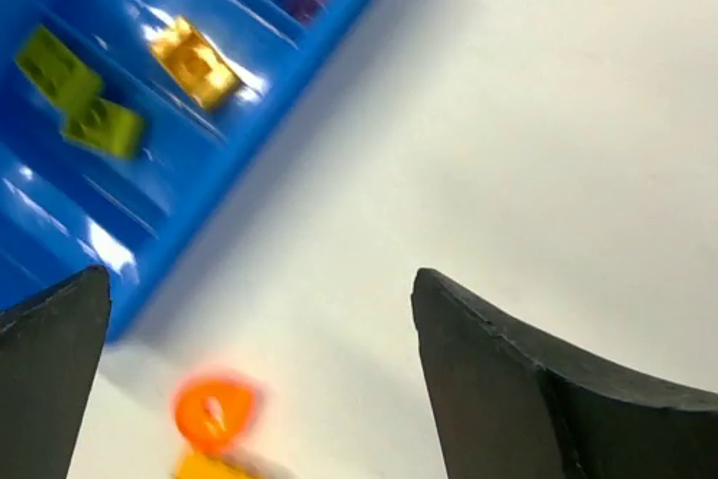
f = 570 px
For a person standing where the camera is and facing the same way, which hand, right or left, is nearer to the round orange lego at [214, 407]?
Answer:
left
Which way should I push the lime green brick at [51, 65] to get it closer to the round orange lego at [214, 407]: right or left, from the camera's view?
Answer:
right
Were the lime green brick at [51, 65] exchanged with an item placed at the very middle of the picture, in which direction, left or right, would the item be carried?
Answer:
left
